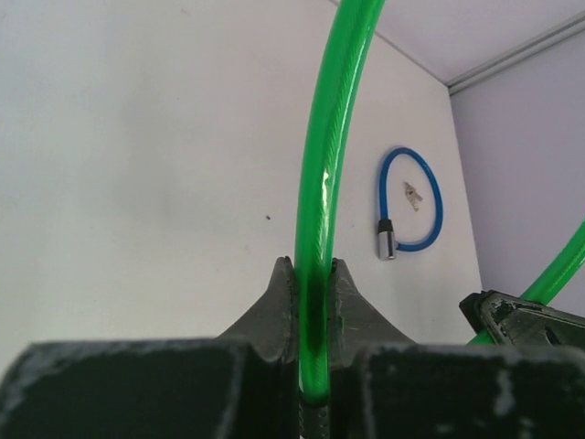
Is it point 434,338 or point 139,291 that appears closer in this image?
point 139,291

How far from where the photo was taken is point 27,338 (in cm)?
29.2

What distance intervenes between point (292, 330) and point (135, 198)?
0.319 meters

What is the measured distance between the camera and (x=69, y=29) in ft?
1.199

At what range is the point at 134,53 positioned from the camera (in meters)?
0.401

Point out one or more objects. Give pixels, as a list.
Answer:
- blue cable lock [385, 240]

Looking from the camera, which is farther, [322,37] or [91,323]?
[322,37]

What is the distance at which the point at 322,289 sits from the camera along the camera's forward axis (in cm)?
11.4

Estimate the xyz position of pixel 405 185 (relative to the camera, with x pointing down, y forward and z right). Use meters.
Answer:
(-0.060, 0.676, 0.198)

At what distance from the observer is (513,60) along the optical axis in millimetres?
833

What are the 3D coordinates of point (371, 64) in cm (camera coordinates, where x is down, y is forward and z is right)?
(-28.1, 70.3, 14.4)

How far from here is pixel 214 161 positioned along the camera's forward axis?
43.0cm

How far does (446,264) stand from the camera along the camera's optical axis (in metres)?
0.703

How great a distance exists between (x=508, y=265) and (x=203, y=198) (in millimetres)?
679

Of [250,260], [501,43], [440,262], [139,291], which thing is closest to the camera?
[139,291]

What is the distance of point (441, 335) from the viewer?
0.640 metres

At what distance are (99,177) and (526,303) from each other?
336 mm

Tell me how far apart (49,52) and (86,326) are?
23.3 cm
